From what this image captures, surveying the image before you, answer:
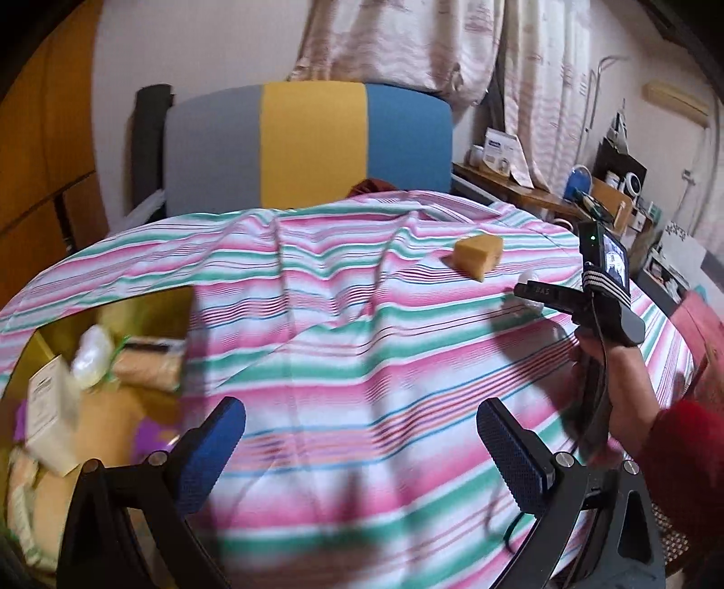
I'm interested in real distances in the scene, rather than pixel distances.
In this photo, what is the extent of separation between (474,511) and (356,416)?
0.380 feet

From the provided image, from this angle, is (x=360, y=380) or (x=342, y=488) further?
(x=360, y=380)

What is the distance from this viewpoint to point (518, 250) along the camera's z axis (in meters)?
0.488

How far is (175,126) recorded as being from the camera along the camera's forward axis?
2.131 feet

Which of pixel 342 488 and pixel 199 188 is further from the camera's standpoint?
pixel 199 188

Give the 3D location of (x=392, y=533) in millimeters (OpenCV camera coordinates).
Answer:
(21, 135, 135)

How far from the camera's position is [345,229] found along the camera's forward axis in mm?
453

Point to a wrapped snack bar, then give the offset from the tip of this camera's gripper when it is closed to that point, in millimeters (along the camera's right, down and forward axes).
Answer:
(145,367), offset (-189, 10, 59)

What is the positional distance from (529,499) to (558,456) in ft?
0.053

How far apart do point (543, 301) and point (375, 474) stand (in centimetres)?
22.8

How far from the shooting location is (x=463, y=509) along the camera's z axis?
145 millimetres

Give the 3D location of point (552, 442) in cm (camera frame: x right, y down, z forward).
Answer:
(16.7, 10.9, 18.0)

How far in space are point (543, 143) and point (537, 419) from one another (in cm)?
159.5

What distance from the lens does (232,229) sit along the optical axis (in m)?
0.386

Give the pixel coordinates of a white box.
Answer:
[48,408]

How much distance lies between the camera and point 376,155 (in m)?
0.886

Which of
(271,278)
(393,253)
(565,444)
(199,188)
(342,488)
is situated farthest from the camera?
(199,188)

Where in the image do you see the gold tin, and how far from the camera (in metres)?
[150, 304], 0.225 metres

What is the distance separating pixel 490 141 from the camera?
1.020 m

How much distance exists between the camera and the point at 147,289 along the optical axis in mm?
294
